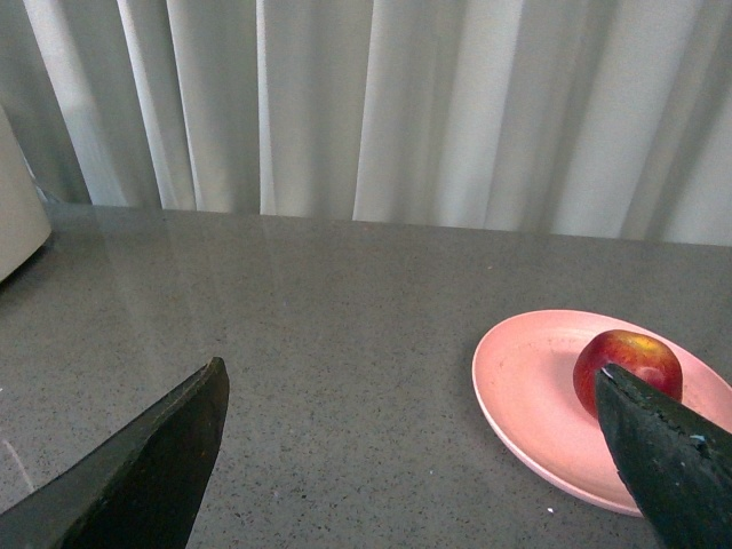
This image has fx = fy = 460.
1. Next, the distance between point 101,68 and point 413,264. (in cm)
53.8 centimeters
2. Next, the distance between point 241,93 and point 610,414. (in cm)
68.9 centimeters
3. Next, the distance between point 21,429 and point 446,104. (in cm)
61.1 centimeters
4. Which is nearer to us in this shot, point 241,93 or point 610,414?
point 610,414
